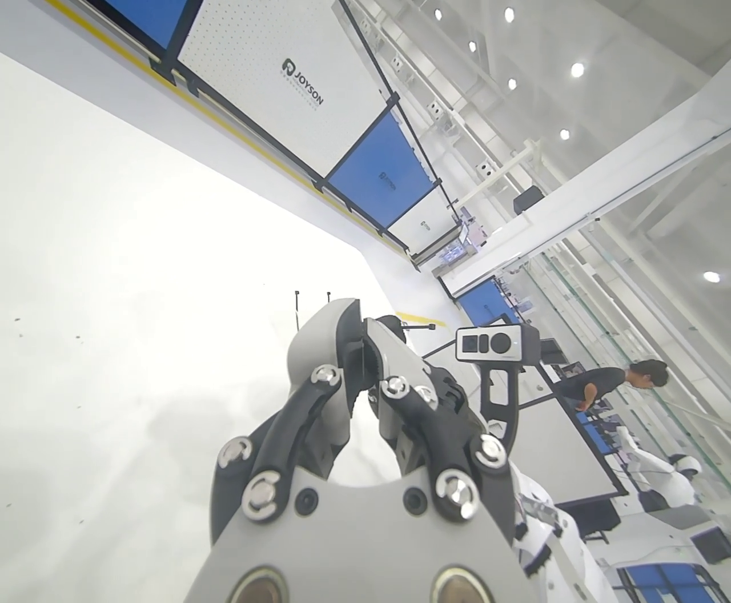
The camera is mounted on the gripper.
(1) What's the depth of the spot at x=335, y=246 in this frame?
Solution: 62.0 centimetres
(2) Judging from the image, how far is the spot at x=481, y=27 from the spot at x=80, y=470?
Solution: 547.8 centimetres
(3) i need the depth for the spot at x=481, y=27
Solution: 337.1 centimetres
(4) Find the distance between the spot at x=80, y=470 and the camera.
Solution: 14.3 centimetres
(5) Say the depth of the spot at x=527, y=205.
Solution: 338.3 centimetres
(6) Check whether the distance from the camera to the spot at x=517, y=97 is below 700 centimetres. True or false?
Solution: True
